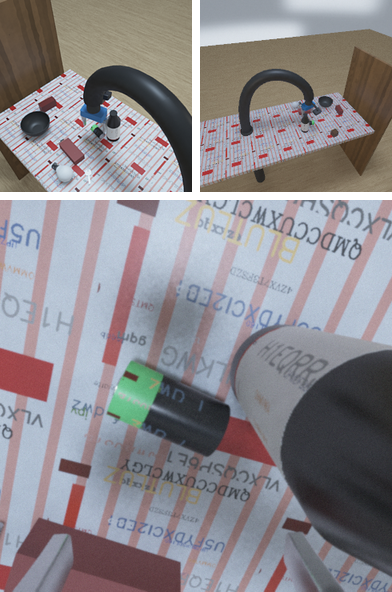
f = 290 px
The camera is separated from the bottle near 355,442 by 6.5 cm.
The camera is separated from the battery near 169,410 by 14.9 cm.
The camera is separated from the point at 318,540 by 22.2 cm.
The camera is separated from the block near 98,563 by 19.1 cm.
The camera is separated from the point at 272,583 by 23.3 cm.
The camera is separated from the point at 147,564 by 20.6 cm.
Of the point at 143,544 and the point at 216,311, the one nearer the lens is the point at 216,311.
The point at 232,307 lies at roughly 16.7 cm from the camera.
